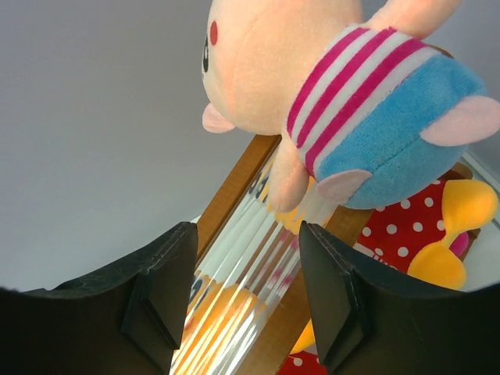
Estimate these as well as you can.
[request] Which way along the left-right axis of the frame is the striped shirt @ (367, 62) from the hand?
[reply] Right
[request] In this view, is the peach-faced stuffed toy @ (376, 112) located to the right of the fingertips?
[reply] Yes
